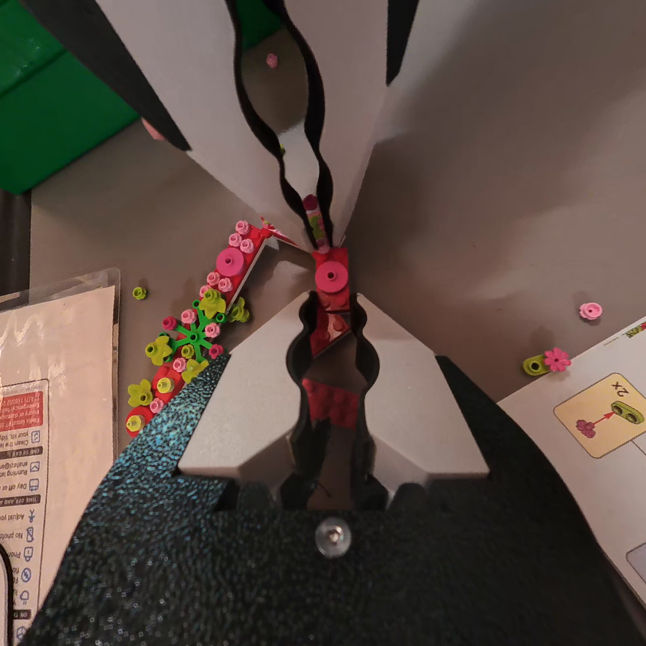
Q: Give me the depth of the point at (436, 622).
A: 1.6 inches
Q: Give me the depth of the point at (564, 30).
A: 6.6 inches
Q: Give me the depth of the point at (232, 353).
A: 3.8 inches
Q: Give me the depth of the point at (182, 30).
A: 2.7 inches
